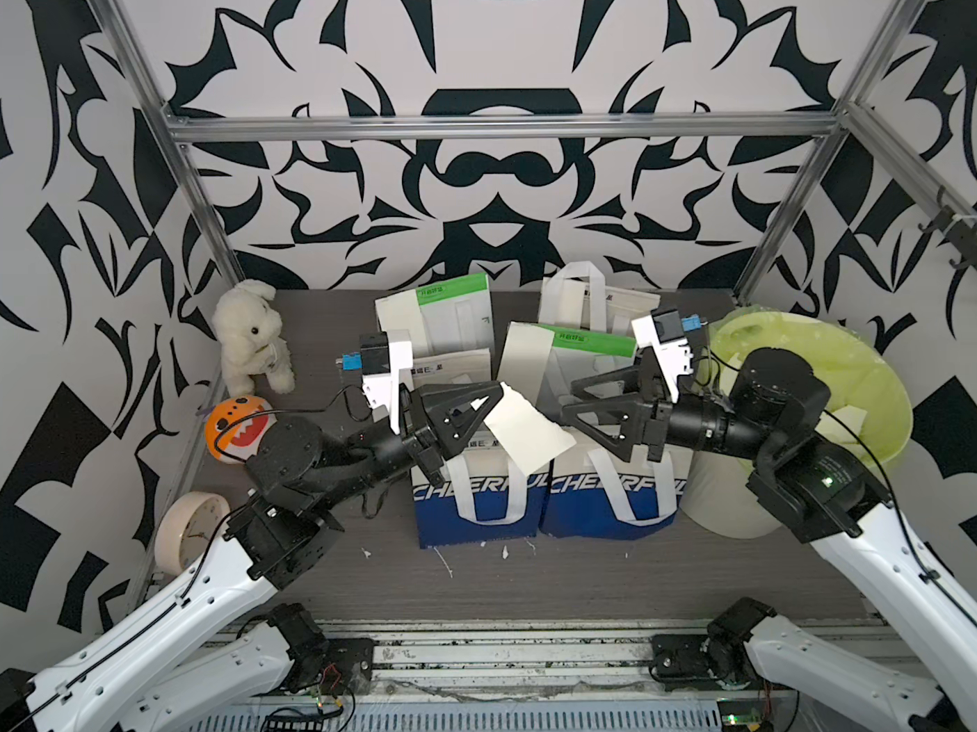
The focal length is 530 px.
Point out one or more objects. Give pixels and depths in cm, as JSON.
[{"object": "aluminium frame", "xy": [170, 127], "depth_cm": 94.4}, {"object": "white plush rabbit toy", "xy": [249, 326], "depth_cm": 92.8}]
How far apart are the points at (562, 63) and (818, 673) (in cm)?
91.8
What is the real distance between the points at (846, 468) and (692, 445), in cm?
12.6
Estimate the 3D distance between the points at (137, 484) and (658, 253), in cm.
114.6
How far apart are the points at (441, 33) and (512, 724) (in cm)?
103.8
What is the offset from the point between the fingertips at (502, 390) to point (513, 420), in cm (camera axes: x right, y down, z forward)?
1.2, 3.2, 0.9
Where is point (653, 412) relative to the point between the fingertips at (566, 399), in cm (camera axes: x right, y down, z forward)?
7.4, 0.7, -5.8
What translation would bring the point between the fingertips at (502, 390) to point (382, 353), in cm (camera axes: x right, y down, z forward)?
-10.8, -3.7, -5.9
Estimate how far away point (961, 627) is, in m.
0.405
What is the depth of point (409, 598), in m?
0.819
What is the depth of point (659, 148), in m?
1.021
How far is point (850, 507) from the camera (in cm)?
44.8
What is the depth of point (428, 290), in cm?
90.0
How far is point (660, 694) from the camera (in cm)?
72.8
